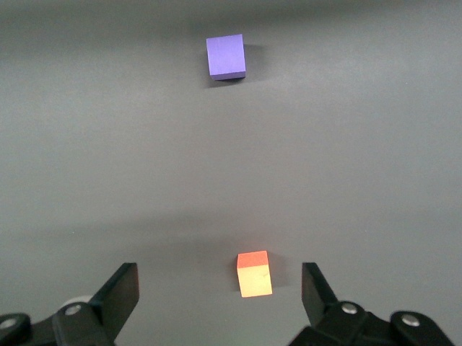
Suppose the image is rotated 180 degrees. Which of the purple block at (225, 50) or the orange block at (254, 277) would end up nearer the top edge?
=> the orange block
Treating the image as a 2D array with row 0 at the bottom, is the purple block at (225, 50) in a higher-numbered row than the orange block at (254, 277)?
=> yes
